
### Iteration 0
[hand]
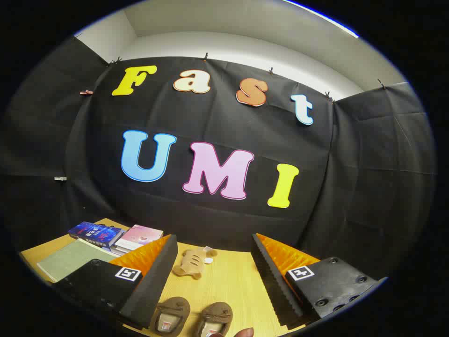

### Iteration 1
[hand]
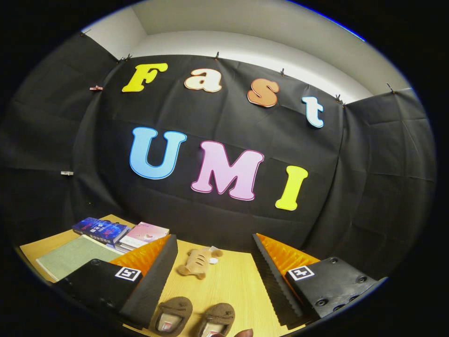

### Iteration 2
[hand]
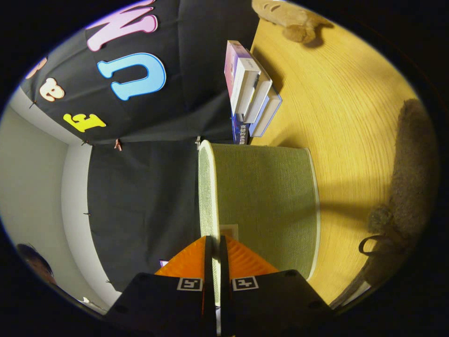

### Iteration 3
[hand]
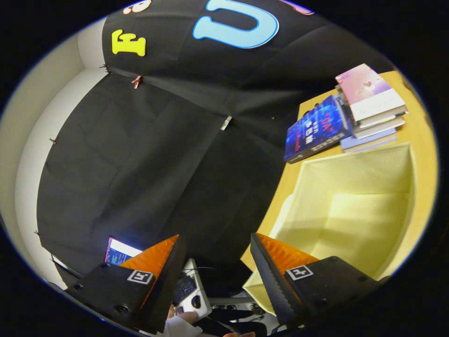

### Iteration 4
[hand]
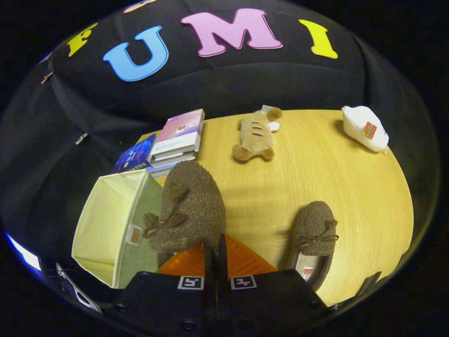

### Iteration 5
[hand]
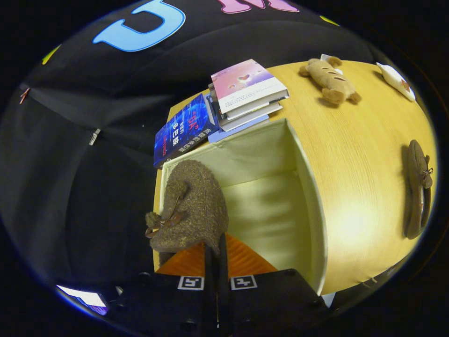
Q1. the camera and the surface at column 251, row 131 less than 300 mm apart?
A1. yes

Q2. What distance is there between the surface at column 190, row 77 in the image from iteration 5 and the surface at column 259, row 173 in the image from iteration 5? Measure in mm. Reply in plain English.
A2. Estimated: 558 mm.

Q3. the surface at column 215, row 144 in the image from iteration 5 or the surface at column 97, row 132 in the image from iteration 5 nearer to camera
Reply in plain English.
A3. That would be the surface at column 215, row 144 in the image from iteration 5.

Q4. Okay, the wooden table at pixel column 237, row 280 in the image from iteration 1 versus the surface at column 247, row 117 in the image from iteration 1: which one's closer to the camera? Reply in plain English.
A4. The wooden table at pixel column 237, row 280 in the image from iteration 1 is closest.

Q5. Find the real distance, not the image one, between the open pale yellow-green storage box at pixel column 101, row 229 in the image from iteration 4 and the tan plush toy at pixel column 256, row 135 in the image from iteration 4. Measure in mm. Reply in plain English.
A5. ~528 mm

